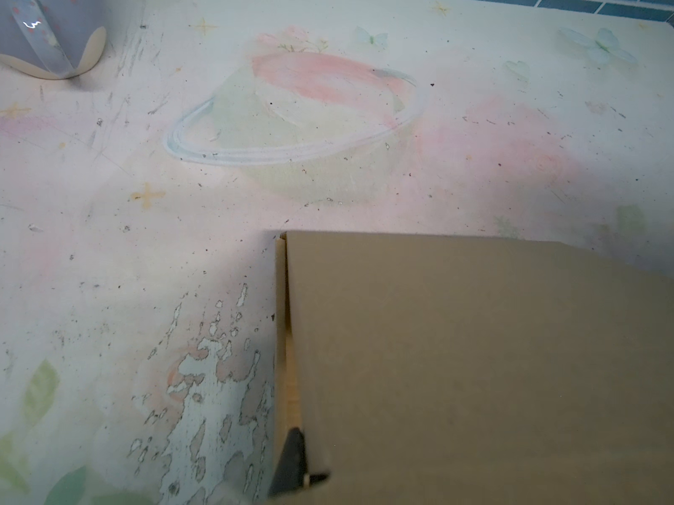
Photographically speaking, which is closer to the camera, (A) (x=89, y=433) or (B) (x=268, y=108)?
(A) (x=89, y=433)

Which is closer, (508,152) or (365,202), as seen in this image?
(365,202)

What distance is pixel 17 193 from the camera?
18.4cm

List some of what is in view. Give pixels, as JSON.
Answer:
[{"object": "paper box", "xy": [480, 371]}]

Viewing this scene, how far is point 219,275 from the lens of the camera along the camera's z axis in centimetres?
19.3

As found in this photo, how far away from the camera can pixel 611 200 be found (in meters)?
0.331

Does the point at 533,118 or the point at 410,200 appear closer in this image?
the point at 410,200

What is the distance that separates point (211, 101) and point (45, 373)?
24.0cm

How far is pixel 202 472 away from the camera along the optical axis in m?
0.140

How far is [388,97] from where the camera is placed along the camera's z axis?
33.1cm

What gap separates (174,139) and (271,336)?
183 millimetres

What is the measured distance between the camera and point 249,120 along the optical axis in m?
0.269

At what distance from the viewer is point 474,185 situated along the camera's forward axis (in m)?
0.295

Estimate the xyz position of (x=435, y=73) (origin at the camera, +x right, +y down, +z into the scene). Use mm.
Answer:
(114, -197, 372)

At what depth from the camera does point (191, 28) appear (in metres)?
0.312

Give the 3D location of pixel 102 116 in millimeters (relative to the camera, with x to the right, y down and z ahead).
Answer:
(-203, -110, 232)

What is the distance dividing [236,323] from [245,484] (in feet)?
0.280

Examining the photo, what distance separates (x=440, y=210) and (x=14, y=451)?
0.327 m
